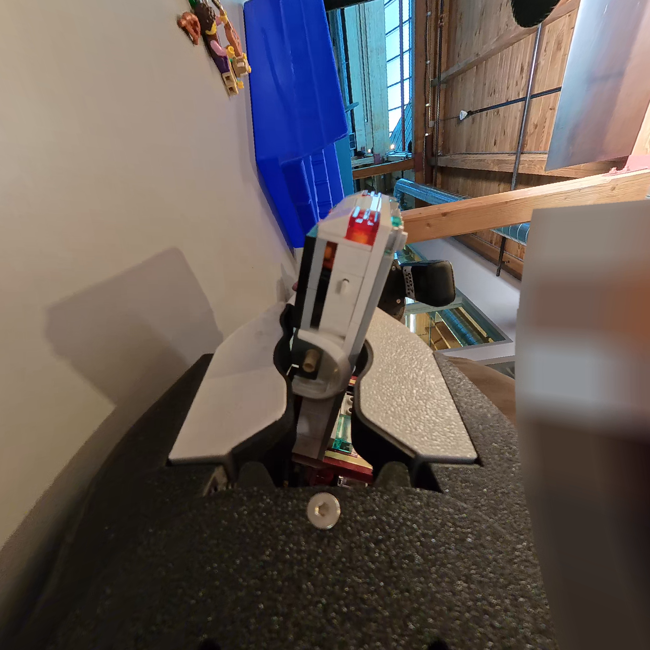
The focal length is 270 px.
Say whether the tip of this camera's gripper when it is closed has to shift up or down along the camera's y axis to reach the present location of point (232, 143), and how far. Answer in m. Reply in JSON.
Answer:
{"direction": "up", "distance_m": 0.140}

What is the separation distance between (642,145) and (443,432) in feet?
9.025

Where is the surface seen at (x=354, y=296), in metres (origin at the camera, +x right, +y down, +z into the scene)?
(0.009, -0.009, 0.081)

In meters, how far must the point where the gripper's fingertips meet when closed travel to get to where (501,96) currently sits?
5.155

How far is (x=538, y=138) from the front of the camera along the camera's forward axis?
3.138m

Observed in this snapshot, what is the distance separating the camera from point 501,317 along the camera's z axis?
2.865 metres

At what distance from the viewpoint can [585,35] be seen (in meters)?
1.450

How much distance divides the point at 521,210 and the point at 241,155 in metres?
2.046

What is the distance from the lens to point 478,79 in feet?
13.129

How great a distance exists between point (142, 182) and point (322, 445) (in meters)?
0.125

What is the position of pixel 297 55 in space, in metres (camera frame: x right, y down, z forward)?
(-0.032, -0.311, 0.315)

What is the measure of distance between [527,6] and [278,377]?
1.920 m

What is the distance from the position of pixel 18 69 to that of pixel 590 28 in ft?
8.229

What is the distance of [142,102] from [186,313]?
89 millimetres

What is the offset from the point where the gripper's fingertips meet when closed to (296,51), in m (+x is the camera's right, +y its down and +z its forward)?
(-0.033, -0.308, 0.172)

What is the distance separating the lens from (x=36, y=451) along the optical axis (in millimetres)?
58

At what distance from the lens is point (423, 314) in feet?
13.742

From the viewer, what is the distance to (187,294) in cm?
12.5

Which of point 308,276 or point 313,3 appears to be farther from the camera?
point 313,3

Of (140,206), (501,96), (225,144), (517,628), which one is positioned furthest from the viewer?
(501,96)

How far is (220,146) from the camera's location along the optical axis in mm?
199

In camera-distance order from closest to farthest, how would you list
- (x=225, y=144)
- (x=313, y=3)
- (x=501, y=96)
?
(x=225, y=144)
(x=313, y=3)
(x=501, y=96)

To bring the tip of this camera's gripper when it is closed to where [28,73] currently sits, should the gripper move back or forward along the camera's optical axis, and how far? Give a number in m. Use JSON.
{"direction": "back", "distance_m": 0.075}

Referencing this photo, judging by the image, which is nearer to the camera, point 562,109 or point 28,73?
point 28,73

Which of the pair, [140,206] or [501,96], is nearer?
[140,206]

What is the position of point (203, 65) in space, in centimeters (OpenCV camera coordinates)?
(-8.5, -18.0, 19.0)

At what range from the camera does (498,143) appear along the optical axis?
383.4 centimetres
